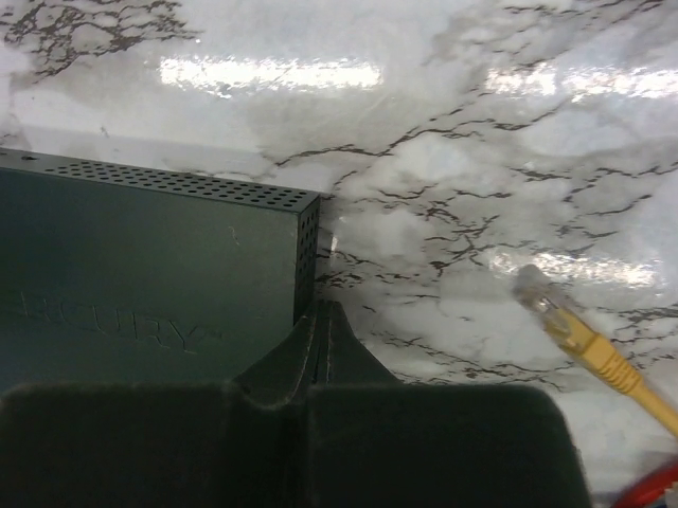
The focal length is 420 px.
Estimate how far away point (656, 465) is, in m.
0.148
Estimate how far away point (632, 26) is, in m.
0.104
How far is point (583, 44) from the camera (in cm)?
10.8
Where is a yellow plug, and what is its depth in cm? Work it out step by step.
Pixel: (575, 338)
Endpoints: (586, 366), (610, 342)
Apparent span = √((610 - 586)² + (366 - 342)²) = 34 px
True span ≈ 1.1 cm
Depth = focal length × true span / apparent span = 420 × 1.1 / 34 = 13.6 cm
